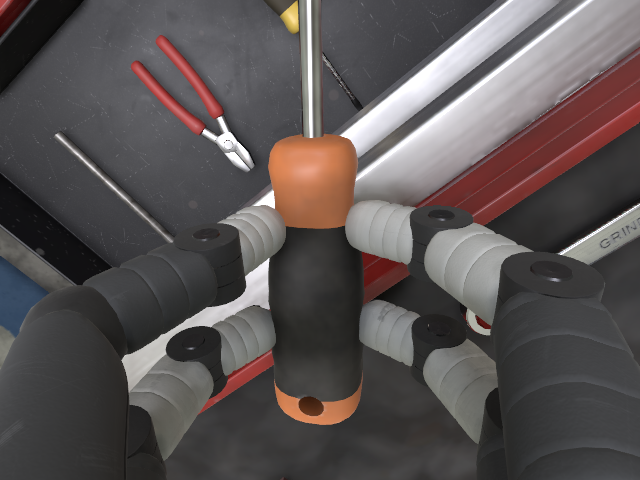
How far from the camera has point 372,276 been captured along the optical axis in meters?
0.20

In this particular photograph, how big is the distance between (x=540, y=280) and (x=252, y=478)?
0.25 meters

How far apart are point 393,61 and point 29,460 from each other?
50.0 centimetres

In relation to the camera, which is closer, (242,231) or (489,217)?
(242,231)

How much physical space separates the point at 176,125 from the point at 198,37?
10.3cm

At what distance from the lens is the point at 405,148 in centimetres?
20.8

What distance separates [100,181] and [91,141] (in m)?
0.05

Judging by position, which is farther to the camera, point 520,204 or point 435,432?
point 435,432

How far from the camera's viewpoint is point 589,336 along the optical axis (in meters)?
0.06

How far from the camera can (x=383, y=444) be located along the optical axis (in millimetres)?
255

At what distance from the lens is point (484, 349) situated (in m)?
0.23

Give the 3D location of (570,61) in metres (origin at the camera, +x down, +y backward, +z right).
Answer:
(-0.084, -0.193, 0.117)

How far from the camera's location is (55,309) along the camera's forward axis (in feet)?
0.24

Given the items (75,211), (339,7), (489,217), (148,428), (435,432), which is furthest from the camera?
(75,211)

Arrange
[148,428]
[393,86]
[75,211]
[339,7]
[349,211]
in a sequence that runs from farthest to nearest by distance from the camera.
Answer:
[75,211] → [339,7] → [393,86] → [349,211] → [148,428]

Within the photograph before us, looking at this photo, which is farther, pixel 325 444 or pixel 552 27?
pixel 325 444

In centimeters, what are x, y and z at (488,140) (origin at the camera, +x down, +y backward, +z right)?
(-5.0, -20.8, 8.5)

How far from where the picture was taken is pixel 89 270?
541mm

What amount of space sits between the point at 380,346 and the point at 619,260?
0.15 m

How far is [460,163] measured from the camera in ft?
0.70

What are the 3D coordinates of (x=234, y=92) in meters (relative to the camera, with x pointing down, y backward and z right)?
(-0.173, -0.484, -0.101)

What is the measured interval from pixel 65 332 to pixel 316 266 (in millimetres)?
69

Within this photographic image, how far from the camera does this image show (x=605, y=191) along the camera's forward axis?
0.19 m
